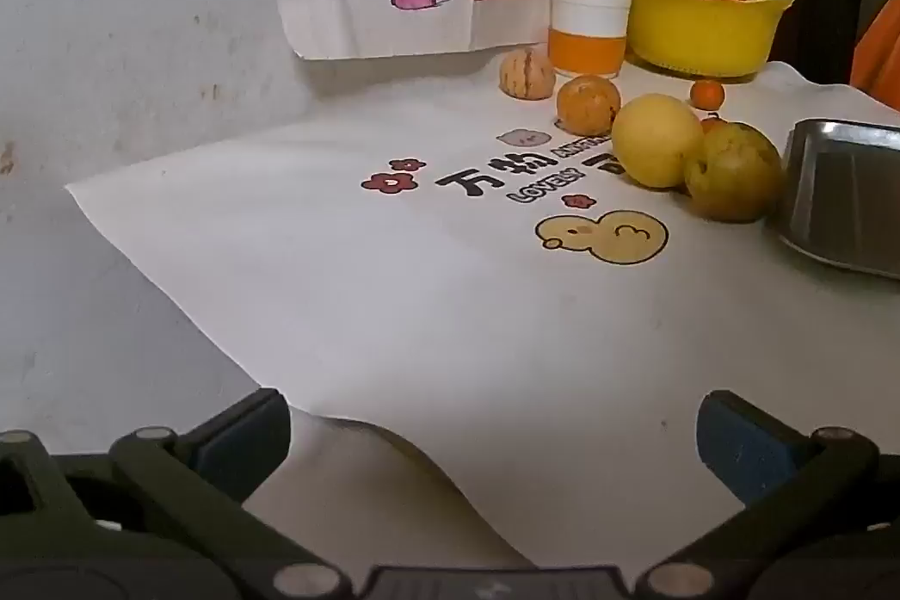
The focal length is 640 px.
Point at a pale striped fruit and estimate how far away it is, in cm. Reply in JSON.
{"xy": [526, 72], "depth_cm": 52.4}
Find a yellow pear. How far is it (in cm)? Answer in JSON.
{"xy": [657, 141], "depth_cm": 34.6}
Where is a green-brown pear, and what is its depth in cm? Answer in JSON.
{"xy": [735, 173], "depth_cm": 31.3}
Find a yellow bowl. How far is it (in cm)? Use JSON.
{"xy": [705, 27], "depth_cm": 60.5}
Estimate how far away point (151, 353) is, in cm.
40.5
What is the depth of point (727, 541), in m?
0.063
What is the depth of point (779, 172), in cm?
32.0
